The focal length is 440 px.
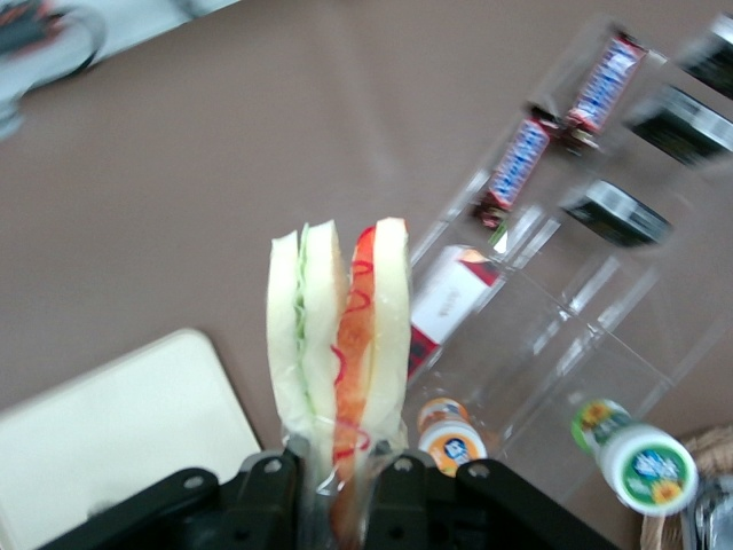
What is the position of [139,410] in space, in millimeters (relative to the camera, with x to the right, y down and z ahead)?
(-302, 176, 569)

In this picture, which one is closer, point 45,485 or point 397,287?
point 397,287

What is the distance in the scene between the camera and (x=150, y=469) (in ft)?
1.874

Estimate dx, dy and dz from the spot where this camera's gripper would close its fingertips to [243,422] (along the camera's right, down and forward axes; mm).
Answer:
(-153, 133, 403)

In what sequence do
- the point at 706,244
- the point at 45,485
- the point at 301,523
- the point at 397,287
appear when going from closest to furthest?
1. the point at 301,523
2. the point at 397,287
3. the point at 706,244
4. the point at 45,485

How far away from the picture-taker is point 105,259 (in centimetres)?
56.6

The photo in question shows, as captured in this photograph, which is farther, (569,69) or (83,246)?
(83,246)

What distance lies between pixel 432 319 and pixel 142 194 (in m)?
0.402

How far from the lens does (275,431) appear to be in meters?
0.557

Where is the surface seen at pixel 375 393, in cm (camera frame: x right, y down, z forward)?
(0.1, 3.6, 13.3)

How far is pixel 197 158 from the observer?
0.551 meters

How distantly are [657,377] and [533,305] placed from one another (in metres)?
0.170

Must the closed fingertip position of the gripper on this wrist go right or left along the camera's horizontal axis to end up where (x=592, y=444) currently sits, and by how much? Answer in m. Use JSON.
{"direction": "right", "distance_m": 0.181}

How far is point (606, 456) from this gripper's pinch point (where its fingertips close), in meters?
0.247

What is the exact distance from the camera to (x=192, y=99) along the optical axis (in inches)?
21.60

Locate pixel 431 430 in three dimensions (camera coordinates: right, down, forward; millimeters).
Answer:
(51, 133, 378)

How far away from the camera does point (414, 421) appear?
0.536 meters

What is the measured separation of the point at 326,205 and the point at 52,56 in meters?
0.400

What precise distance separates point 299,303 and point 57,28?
639 mm

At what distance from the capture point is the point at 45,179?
569 mm

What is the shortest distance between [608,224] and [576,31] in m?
0.267

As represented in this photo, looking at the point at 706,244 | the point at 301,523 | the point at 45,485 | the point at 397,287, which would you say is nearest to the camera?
the point at 301,523

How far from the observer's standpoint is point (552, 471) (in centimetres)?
52.8

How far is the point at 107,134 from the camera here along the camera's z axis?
1.835ft

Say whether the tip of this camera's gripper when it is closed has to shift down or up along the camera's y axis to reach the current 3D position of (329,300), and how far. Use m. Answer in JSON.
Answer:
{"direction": "up", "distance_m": 0.045}

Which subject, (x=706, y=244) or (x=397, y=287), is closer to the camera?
(x=397, y=287)

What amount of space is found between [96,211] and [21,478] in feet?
1.225
